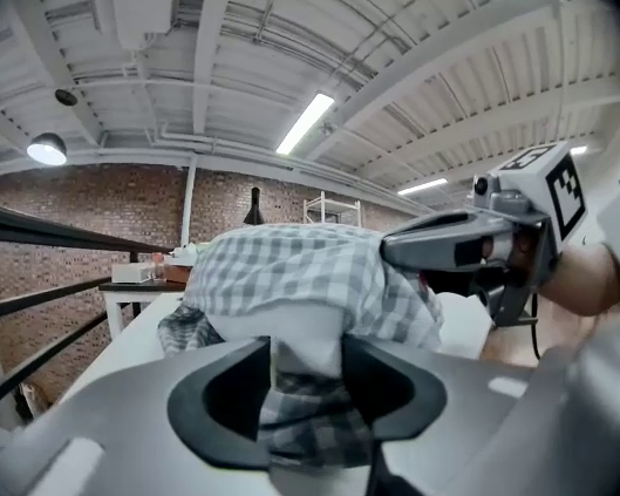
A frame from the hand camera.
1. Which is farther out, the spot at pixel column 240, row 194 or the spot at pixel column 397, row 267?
the spot at pixel column 240, row 194
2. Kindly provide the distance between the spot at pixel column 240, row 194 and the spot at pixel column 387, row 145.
~2.89m
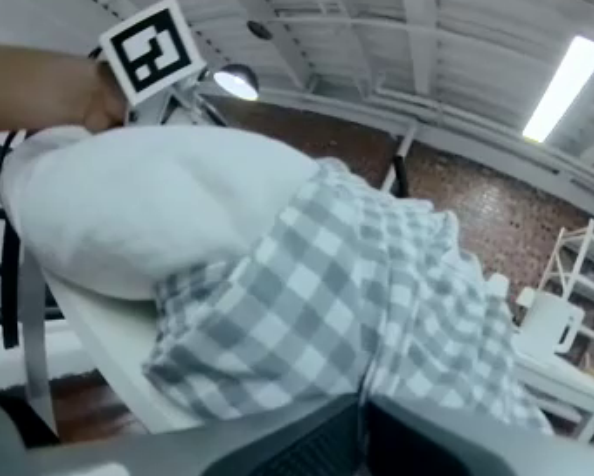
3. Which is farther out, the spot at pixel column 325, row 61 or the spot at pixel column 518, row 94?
the spot at pixel column 325, row 61
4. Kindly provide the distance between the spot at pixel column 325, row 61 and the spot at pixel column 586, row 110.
~3.19m
